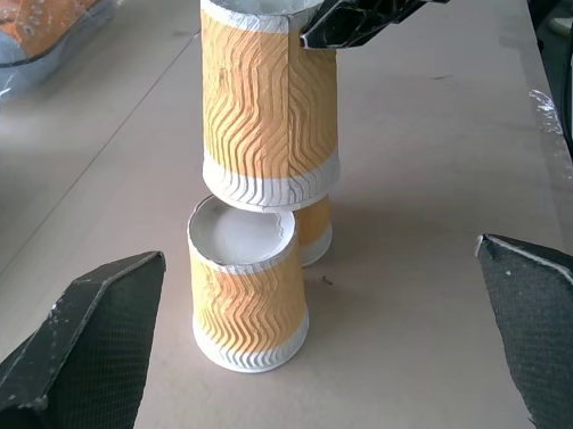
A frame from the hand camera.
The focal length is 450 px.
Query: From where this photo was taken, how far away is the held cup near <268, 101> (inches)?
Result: Approx. 7.0 in
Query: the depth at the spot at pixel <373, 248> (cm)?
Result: Approx. 30.0 cm
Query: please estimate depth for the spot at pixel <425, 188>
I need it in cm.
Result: Approx. 34.1 cm
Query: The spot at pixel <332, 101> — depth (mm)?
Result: Approx. 197 mm
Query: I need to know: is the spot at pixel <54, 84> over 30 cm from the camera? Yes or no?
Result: Yes
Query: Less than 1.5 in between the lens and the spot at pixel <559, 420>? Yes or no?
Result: No
